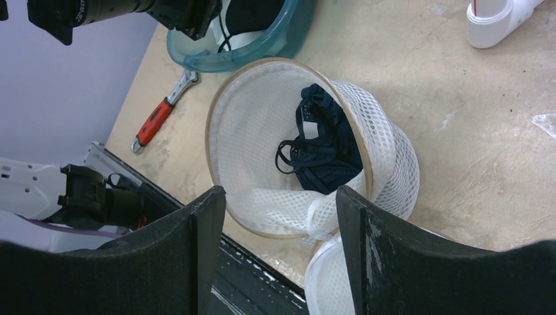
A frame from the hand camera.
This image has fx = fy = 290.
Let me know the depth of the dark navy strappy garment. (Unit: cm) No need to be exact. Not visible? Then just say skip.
32 cm
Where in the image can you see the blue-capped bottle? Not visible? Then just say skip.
skip
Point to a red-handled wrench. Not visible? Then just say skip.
[158, 113]
